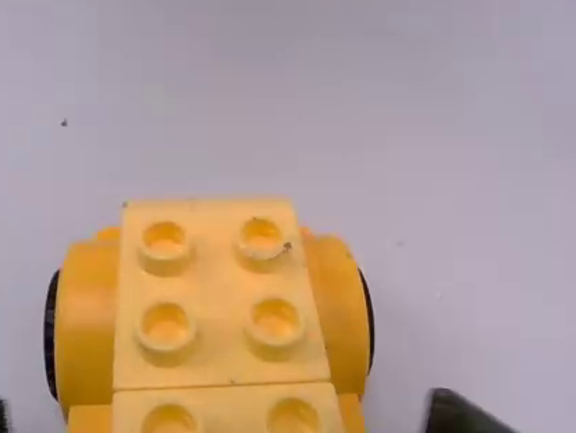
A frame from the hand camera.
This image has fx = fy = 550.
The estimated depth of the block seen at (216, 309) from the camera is 8.2 centimeters.
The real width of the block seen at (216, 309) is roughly 3.0 centimeters.
